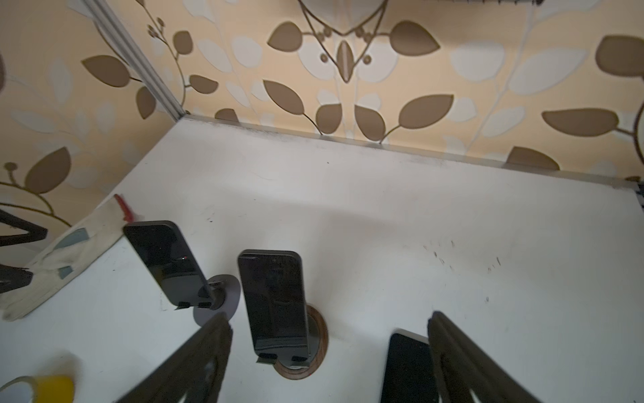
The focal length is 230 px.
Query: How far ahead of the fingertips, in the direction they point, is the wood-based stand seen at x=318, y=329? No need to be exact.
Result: Approx. 16 centimeters.
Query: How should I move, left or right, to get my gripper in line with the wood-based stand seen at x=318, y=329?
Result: Left, as far as I can tell.
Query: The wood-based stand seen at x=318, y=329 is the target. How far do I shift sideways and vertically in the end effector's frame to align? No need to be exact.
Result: To line the gripper up with the wood-based stand seen at x=318, y=329 in its own frame, it should move 1 centimeter left and 24 centimeters down.
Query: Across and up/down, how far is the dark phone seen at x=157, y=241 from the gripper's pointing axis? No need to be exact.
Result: In the tool frame, pointing the fingers straight at the dark phone seen at x=157, y=241 calls for a shift of 21 centimeters left and 9 centimeters down.
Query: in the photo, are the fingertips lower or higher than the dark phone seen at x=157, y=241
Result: In the photo, the fingertips appear lower than the dark phone seen at x=157, y=241.
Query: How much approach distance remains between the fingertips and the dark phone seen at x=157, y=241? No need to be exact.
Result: Looks like 17 centimeters.
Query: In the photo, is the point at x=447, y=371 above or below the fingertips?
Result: The point at x=447, y=371 appears below the fingertips in the photo.
